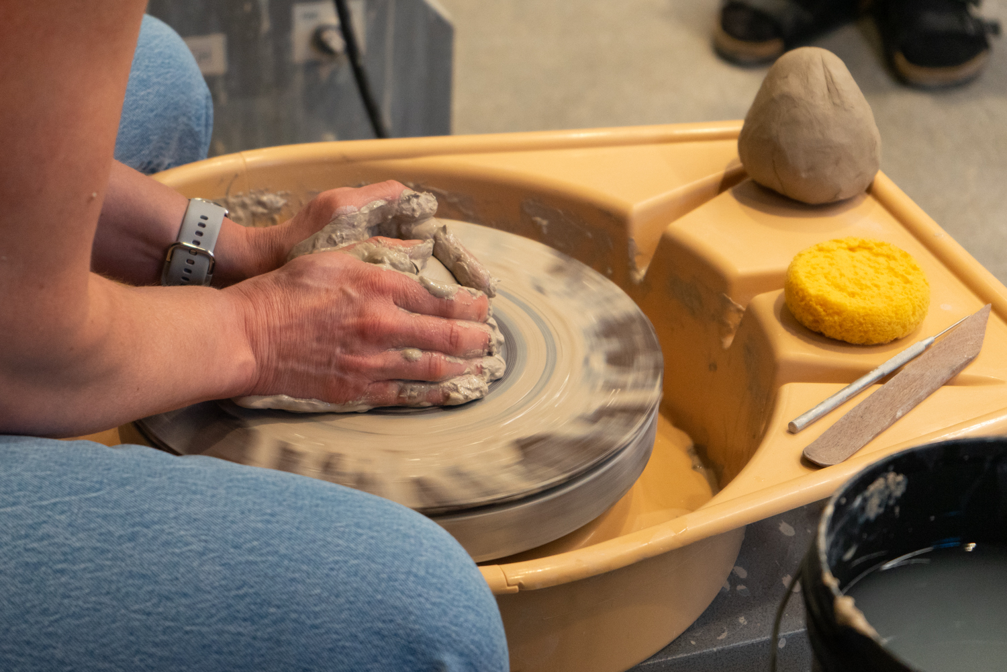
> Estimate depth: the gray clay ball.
861 millimeters
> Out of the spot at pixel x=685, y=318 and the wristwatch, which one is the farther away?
The spot at pixel x=685, y=318
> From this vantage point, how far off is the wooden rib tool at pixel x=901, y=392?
719 millimeters
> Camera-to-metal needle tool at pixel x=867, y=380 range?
739 millimeters
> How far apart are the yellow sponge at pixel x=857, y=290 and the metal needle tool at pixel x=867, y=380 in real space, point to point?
65 millimeters
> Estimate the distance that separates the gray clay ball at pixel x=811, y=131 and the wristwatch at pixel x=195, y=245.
439 millimeters
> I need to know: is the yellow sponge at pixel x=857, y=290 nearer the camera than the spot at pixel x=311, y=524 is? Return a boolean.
False
